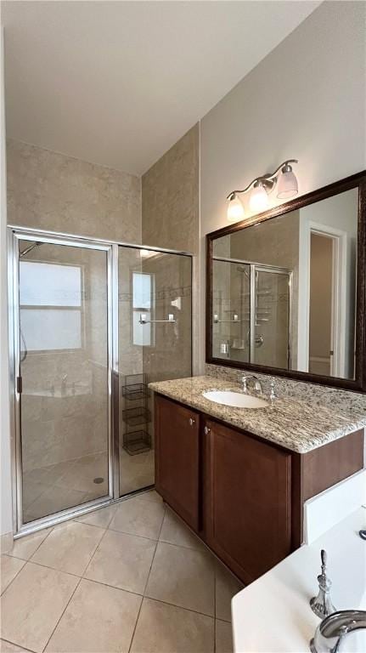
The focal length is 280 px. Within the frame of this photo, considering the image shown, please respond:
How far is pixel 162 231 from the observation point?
8.95ft

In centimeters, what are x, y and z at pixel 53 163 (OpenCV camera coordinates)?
(-117, -147, 256)

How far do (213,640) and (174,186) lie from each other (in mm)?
2897

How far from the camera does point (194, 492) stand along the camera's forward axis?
60.4 inches

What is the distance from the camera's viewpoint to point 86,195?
2.73m

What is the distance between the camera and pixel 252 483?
1.16 metres

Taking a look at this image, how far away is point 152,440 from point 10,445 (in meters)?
1.05

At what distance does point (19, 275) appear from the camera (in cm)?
179

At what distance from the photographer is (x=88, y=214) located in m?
2.76

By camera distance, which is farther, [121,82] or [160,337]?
[160,337]

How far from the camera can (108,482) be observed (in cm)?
213

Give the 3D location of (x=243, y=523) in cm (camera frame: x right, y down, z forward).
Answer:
(26, 84, 121)

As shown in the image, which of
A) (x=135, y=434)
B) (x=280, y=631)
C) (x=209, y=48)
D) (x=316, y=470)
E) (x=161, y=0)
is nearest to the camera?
(x=280, y=631)

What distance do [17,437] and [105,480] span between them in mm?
779

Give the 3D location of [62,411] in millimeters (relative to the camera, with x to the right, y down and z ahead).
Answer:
(-1028, 720, 2422)

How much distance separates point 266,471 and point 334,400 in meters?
0.50

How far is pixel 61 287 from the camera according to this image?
231cm

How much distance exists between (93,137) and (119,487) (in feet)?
9.22

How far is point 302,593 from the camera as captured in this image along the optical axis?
81 centimetres

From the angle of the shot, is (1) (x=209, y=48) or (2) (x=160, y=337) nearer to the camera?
(1) (x=209, y=48)

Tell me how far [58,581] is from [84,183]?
9.73 ft

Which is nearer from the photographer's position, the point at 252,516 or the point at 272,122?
the point at 252,516

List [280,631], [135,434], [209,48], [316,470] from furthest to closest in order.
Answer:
[135,434] → [209,48] → [316,470] → [280,631]
